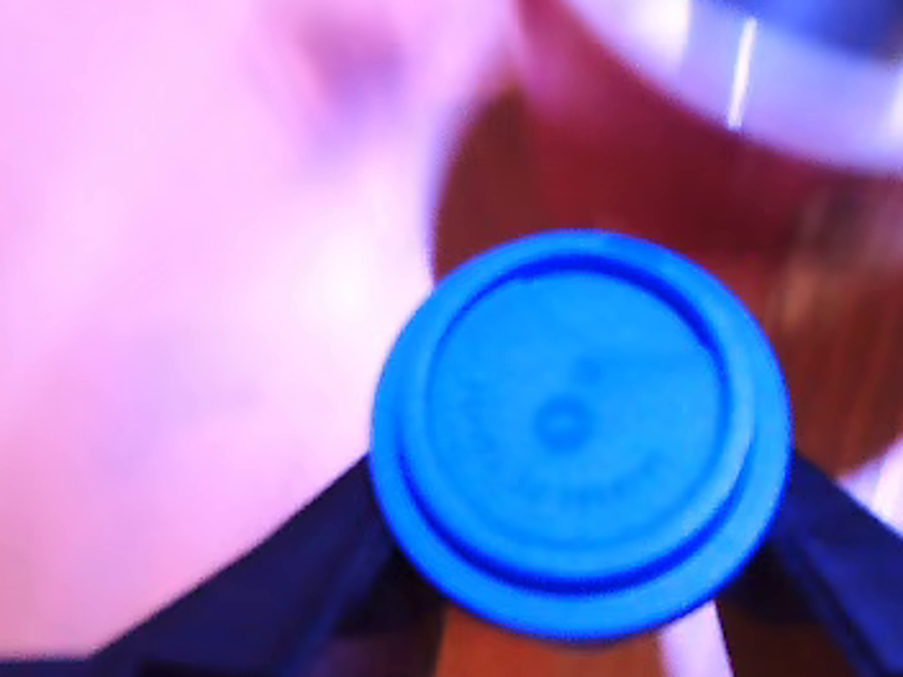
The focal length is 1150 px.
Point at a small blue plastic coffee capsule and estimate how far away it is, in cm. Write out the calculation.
Pixel: (583, 434)
Edge pixels: (396, 344), (765, 529)
Size in pixels = sqrt((765 - 396)^2 + (529 - 344)^2) = 413 px
Actual size ≈ 3.2 cm
Depth = focal length * actual size / size in pixels = 1150 * 3.2 / 413 = 8.9 cm
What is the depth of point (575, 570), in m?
0.080
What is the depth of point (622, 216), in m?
0.153
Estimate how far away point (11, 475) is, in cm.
15.9
